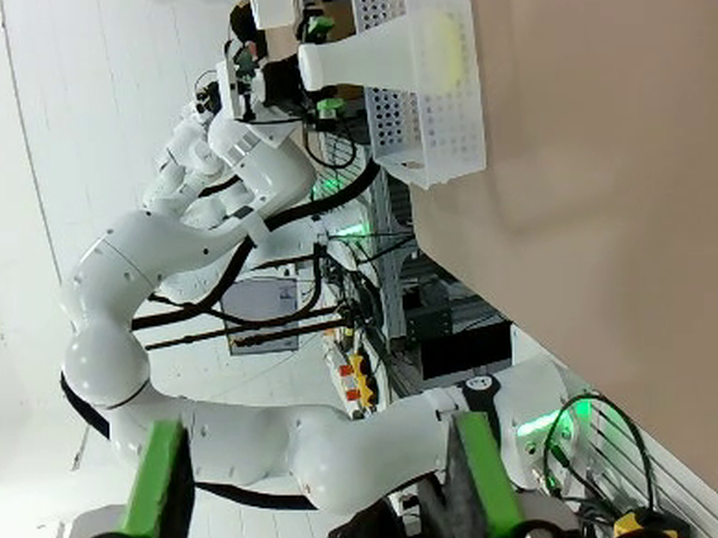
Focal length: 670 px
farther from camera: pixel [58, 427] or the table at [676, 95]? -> Pixel [58, 427].
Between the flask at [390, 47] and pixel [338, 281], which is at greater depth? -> Pixel [338, 281].
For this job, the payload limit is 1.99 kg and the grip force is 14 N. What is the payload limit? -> The payload limit is 1.99 kg.
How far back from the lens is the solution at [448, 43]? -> 26.5 in.
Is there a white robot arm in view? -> Yes, a white robot arm is in view.
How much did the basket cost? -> I can't tell the basket's price from the photo.
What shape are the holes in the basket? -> The holes in the basket are round.
